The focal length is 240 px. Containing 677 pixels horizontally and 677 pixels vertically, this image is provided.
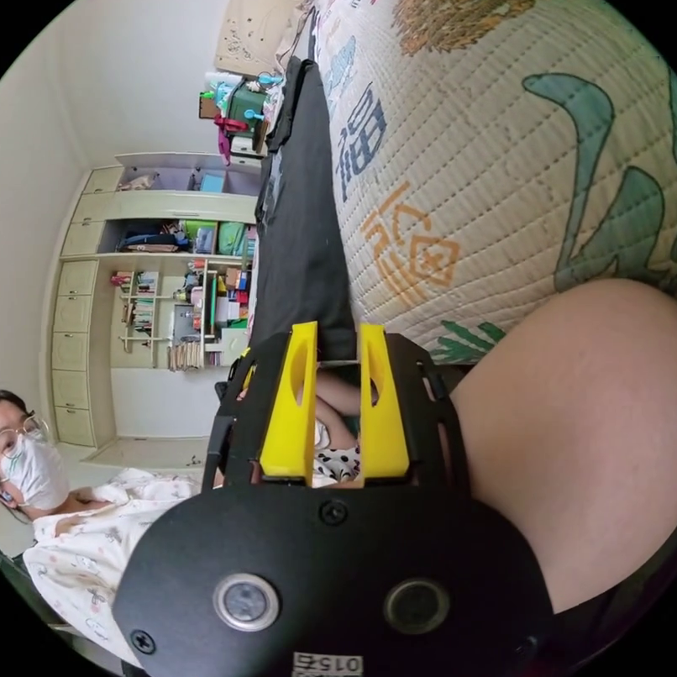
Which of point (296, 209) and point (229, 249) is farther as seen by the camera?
point (229, 249)

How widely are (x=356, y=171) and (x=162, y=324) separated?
3720 millimetres

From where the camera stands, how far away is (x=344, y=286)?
21.7 cm

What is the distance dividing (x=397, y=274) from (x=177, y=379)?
147.58 inches

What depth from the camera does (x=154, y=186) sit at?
8.006 ft

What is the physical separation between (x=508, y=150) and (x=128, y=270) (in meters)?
4.162

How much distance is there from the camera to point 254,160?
222.3cm

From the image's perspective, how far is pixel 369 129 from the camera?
0.483 feet

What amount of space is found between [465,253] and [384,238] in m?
0.062

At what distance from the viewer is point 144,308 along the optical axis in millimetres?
2733

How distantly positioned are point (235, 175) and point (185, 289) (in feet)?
6.336

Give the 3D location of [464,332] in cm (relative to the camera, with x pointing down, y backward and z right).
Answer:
(-0.5, -17.9, 10.3)

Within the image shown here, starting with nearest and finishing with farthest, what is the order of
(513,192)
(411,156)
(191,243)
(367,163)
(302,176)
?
(513,192) < (411,156) < (367,163) < (302,176) < (191,243)

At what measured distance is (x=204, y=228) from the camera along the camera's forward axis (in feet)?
8.850

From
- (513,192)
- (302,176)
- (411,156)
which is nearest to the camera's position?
(513,192)

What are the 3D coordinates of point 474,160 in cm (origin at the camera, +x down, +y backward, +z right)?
(-8.6, -8.6, 6.8)

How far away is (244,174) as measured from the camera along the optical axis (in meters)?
3.036

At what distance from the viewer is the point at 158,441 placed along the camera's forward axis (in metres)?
2.704

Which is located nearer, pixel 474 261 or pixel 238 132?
pixel 474 261

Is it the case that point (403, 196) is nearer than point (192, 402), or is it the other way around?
point (403, 196)

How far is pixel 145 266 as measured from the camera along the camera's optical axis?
101.86 inches

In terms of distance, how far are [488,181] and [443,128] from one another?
42mm

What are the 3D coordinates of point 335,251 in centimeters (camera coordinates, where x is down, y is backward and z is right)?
(-8.2, -21.7, -0.2)
